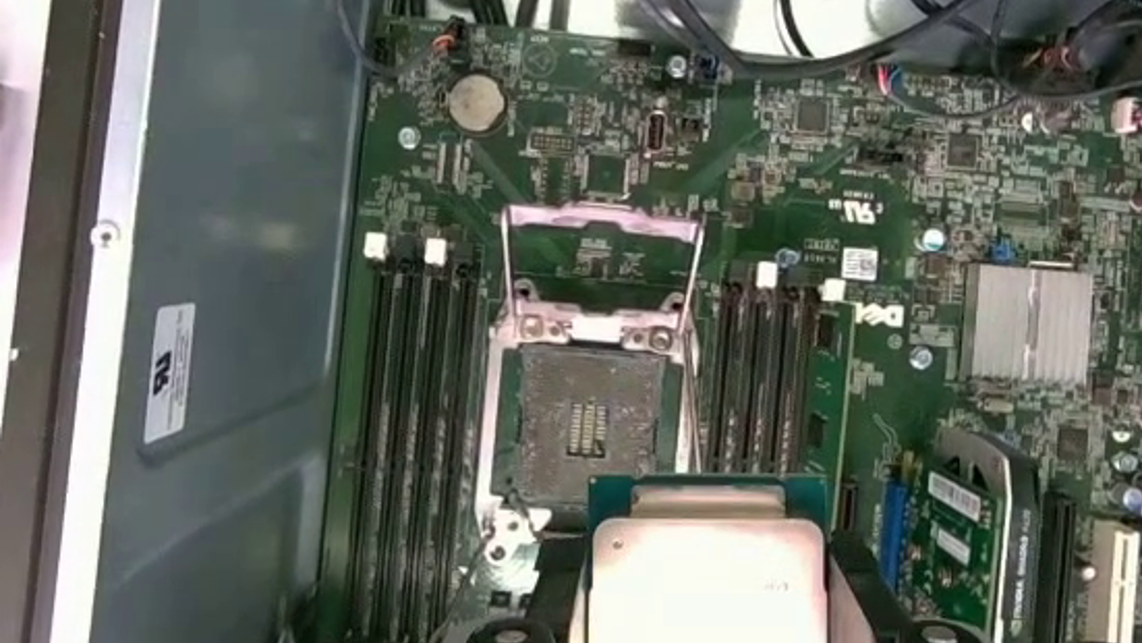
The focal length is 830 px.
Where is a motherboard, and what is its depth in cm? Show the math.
Location: (633, 260)
Endpoints: (345, 328), (1140, 398)
Span in the image = √((1140 − 345)² + (398 − 328)²) = 798 px
Physical span ≈ 29.6 cm
Depth = focal length × physical span ÷ span in the image = 830 × 29.6 ÷ 798 = 30.8 cm
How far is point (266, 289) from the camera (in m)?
0.23
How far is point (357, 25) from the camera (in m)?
0.28
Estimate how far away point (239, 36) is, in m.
0.20
